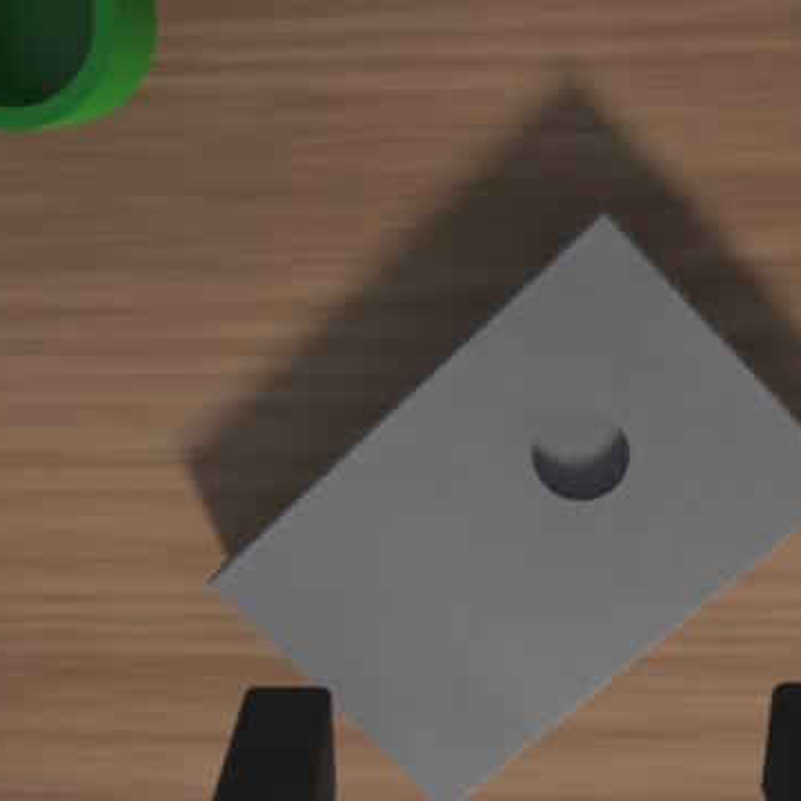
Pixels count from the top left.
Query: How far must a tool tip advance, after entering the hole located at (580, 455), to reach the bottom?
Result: About 0.3 centimetres.
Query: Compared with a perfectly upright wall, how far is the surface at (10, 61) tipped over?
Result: About 90 degrees.
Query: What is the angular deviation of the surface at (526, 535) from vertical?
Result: About 90 degrees.
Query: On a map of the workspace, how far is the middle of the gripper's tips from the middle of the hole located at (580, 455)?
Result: About 1.6 centimetres.
